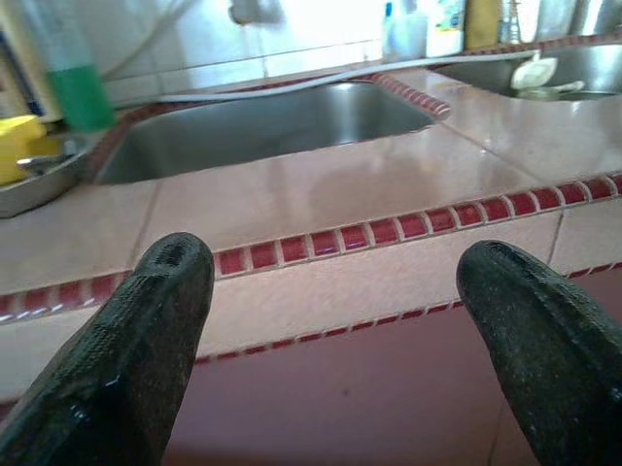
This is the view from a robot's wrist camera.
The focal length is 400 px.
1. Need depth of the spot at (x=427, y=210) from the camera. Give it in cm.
26.0 centimetres.
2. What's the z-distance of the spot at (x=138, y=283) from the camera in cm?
7.5 centimetres.
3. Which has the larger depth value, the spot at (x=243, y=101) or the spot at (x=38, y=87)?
The spot at (x=243, y=101).
